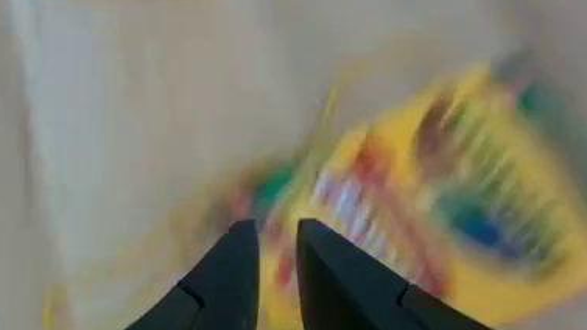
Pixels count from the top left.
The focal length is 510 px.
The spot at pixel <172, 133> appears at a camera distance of 208 mm.
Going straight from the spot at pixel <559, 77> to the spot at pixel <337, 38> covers 83 mm.
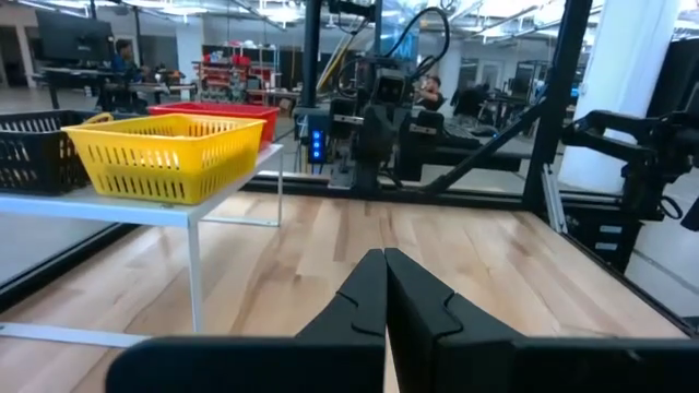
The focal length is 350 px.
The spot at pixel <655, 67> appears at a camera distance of 2401 mm.
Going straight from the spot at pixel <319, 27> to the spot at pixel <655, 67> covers 2534 mm.
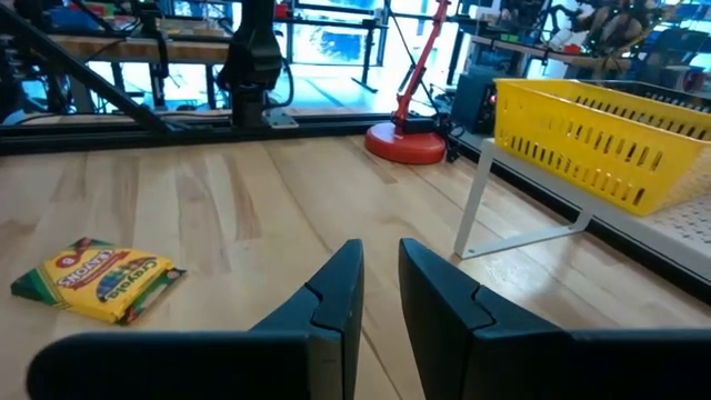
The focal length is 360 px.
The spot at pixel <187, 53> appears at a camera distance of 1347 mm.
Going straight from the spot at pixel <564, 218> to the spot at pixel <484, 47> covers 3600 mm.
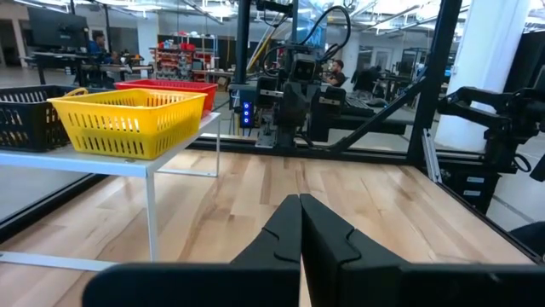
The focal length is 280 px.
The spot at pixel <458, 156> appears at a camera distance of 785 mm.
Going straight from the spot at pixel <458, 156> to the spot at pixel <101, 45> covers 4211 mm.
